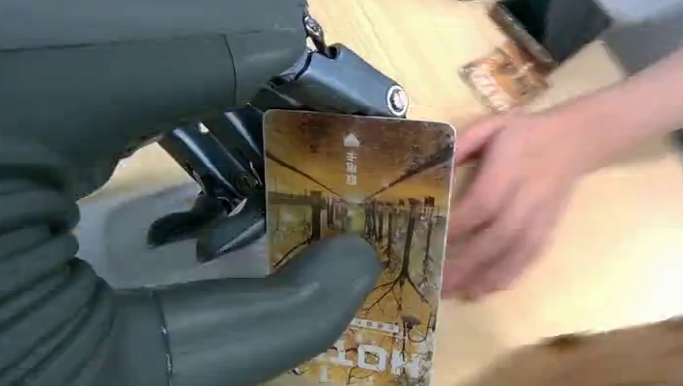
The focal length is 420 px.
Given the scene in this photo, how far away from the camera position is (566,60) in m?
0.339

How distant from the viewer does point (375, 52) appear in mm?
268

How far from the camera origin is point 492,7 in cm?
34.4

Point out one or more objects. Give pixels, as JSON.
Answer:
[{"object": "yellow-brown picture card", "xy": [406, 246]}]

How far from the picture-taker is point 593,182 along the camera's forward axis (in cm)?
28.5

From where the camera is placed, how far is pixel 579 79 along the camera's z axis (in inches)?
13.69

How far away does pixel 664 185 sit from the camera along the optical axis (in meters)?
0.321
